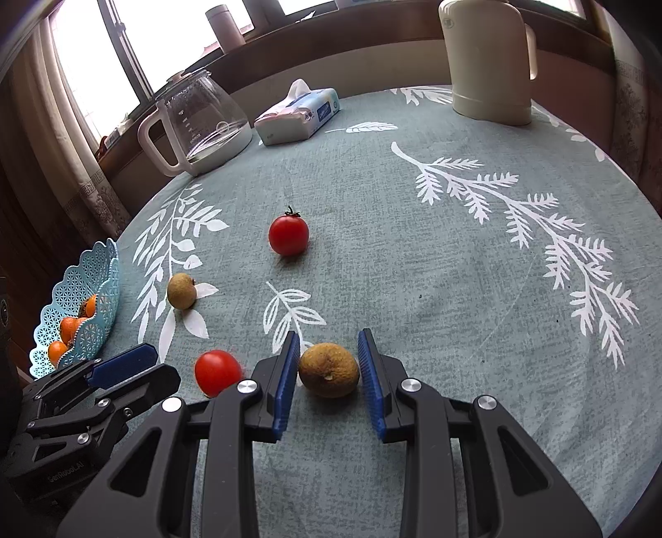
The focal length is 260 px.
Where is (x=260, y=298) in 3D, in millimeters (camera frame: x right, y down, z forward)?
(-46, 17, 166)

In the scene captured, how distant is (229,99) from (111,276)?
375mm

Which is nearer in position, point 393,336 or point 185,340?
point 393,336

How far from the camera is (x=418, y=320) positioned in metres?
0.124

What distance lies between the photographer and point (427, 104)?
1.039 ft

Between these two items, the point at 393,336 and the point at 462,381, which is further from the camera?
the point at 393,336

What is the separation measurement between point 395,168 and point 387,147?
44 mm

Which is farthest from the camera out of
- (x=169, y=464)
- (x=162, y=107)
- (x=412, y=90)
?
(x=412, y=90)

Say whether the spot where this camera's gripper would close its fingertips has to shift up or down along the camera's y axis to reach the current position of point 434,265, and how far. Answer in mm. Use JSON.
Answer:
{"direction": "up", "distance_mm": 41}

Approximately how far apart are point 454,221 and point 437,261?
0.038 m

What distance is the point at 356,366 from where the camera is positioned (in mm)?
111

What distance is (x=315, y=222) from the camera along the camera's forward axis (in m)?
0.200

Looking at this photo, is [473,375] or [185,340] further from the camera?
[185,340]

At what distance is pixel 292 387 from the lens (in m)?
0.092

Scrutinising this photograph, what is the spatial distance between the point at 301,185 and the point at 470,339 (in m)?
0.202

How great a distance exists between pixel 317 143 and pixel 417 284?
0.775 feet

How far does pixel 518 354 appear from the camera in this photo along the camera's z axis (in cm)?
9.3

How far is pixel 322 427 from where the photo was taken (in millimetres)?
104

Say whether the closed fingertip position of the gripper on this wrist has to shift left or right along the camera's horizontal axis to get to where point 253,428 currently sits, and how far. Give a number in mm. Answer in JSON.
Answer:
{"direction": "left", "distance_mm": 24}

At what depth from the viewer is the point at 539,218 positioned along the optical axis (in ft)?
0.433

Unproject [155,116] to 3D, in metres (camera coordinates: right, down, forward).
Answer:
(-0.299, -0.270, 0.300)

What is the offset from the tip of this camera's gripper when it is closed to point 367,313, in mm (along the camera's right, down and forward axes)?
(20, -15, 6)

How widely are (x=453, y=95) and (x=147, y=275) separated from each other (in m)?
0.472

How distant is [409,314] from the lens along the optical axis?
12.7 centimetres

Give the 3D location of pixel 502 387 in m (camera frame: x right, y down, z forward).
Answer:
(0.078, 0.052, 0.087)

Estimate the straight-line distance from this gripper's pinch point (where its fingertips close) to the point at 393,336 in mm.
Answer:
32

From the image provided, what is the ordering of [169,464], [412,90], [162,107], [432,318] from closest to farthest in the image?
[169,464] → [432,318] → [162,107] → [412,90]
